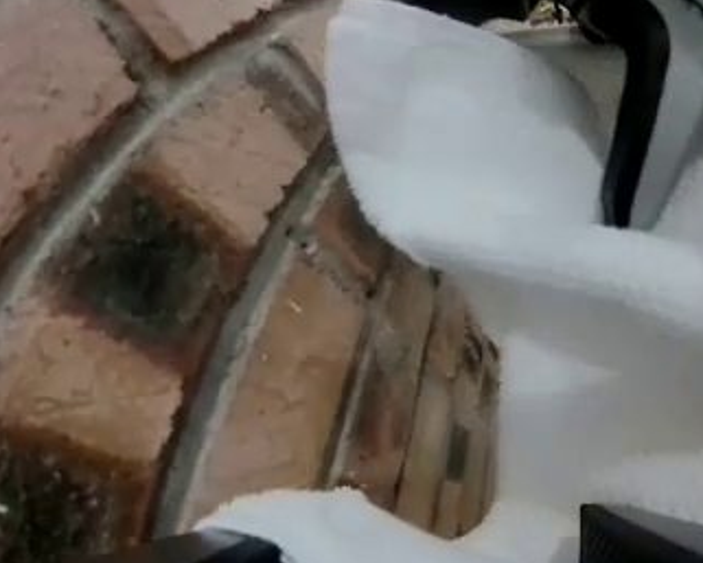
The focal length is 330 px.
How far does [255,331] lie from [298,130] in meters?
0.086

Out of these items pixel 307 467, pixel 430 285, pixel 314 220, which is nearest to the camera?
pixel 307 467

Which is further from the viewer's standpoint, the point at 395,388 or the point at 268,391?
the point at 395,388

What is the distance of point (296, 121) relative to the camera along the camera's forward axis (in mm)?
144

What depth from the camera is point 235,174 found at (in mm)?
117

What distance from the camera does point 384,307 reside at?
0.179 metres

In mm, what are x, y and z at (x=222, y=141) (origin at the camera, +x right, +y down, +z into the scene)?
(-44, -47, 114)

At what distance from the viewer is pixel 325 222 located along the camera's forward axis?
0.150 m

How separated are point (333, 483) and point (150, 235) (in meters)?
0.112

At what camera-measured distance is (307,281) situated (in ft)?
0.450

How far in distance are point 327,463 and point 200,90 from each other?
5.65 inches

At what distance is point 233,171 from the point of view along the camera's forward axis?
117 mm

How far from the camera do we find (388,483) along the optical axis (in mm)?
154

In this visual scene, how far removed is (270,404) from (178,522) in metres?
0.047

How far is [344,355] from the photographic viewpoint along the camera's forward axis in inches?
5.77

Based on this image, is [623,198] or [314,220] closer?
[623,198]

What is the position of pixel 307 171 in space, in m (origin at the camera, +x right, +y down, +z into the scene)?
(-0.019, -0.046, 0.146)

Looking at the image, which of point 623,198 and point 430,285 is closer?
point 623,198

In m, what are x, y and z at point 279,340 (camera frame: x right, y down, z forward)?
(-0.026, 0.021, 0.121)

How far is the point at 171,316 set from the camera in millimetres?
93

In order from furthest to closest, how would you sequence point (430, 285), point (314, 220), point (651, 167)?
point (430, 285) → point (314, 220) → point (651, 167)

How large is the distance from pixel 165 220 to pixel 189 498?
3.06 inches

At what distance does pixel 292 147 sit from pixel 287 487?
5.16 inches
